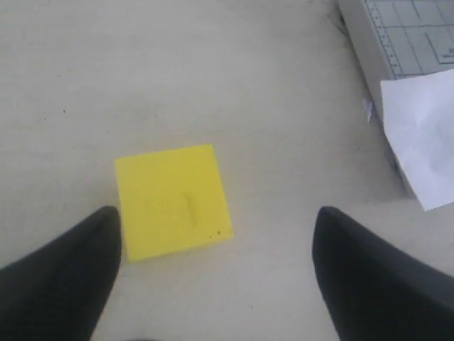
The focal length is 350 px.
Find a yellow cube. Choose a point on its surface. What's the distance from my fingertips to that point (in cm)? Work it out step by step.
Where the fingertips would meet: at (230, 247), depth ≈ 12.0 cm
Yellow cube: at (174, 199), depth ≈ 20.2 cm
Forward = object depth − fingertip depth = 20.2 − 12.0 = 8.2 cm
Right of the fingertips ≈ -3.2 cm
Down from the fingertips ≈ -0.6 cm
Straight-line distance = √(forward² + right² + down²) = √(8.2² + (-3.2)² + (-0.6)²) = 8.8 cm
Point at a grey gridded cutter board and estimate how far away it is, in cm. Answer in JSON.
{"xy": [418, 36], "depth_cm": 31.9}
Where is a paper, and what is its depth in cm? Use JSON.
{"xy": [422, 136], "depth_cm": 27.5}
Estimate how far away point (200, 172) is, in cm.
21.1
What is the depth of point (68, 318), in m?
0.071
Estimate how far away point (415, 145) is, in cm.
27.2
